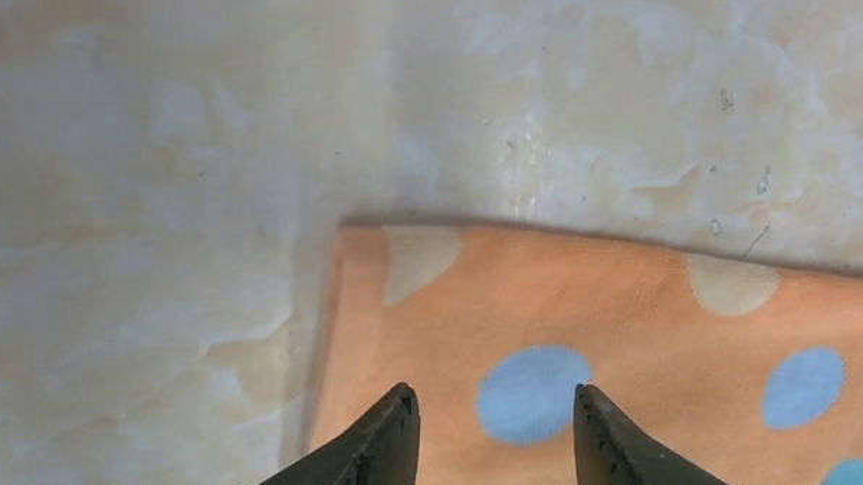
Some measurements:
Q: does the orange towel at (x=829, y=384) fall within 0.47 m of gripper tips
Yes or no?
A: Yes
